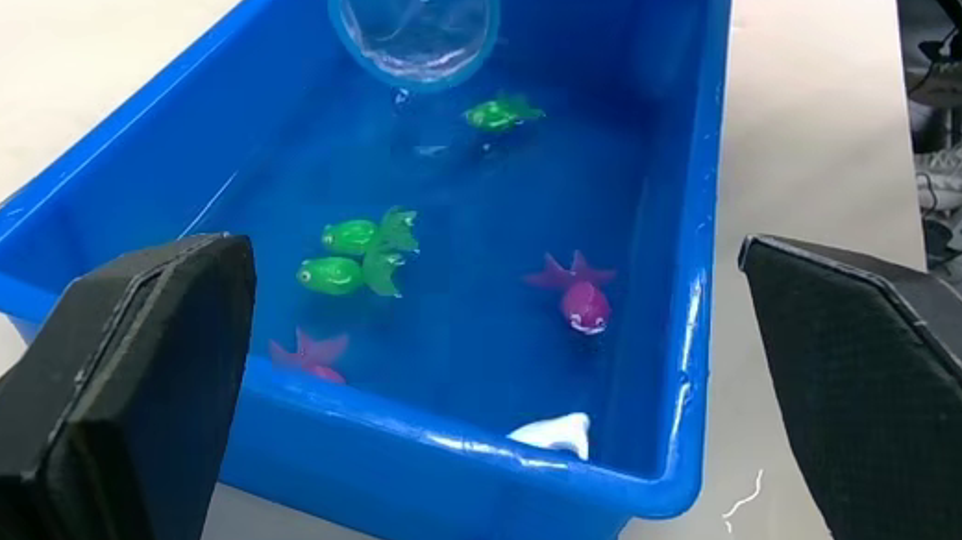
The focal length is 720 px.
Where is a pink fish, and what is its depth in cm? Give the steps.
Pixel: (583, 302)
Edge pixels: (546, 256), (609, 314)
Span in pixels = √((609 - 546)² + (314 - 256)²) = 86 px
True span ≈ 3.2 cm
Distance = focal length · true span / span in pixels = 720 · 3.2 / 86 = 26.8 cm
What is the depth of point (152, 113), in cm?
22.3
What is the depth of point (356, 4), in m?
0.299
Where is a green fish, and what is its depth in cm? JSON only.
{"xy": [505, 113], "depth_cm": 33.9}
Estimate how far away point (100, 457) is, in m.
0.058
